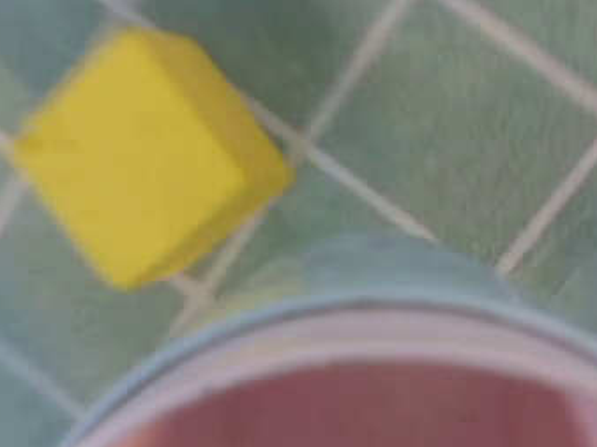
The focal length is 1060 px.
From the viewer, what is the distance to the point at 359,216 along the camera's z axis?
255 mm

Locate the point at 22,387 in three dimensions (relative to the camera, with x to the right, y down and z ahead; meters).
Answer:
(-0.073, 0.043, 0.277)

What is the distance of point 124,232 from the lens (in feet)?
0.731

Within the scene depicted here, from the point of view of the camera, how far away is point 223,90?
0.248m

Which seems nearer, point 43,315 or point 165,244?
point 165,244

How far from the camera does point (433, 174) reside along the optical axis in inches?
9.92

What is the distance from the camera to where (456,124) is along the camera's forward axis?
0.250 meters

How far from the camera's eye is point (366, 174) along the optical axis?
0.255 meters

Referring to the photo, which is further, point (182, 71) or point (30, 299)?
point (30, 299)

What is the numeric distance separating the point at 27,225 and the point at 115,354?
41 mm

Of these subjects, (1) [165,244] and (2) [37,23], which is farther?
(2) [37,23]

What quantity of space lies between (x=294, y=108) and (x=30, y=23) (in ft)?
0.230

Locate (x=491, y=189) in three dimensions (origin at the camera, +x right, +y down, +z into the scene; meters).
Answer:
(0.045, -0.008, 0.249)

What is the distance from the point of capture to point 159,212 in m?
0.222

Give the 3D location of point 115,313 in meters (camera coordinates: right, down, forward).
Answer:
(-0.047, 0.023, 0.270)

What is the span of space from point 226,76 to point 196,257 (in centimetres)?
4.4

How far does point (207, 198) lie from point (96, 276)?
0.201 feet

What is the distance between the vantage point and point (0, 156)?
27.4 cm

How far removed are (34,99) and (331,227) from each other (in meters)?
0.082

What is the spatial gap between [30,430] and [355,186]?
0.354 feet

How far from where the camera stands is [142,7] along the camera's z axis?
26.2 centimetres
